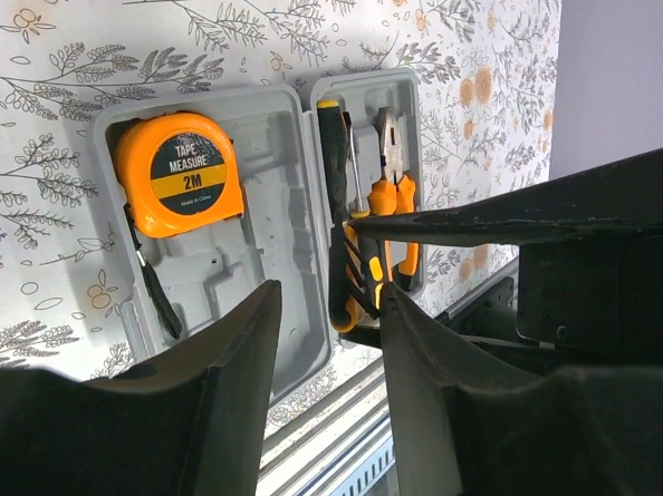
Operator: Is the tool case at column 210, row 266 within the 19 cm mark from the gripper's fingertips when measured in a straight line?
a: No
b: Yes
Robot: b: Yes
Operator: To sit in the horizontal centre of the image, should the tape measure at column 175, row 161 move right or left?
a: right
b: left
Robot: a: right
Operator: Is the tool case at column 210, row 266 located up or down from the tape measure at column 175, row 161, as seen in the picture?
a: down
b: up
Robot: a: down
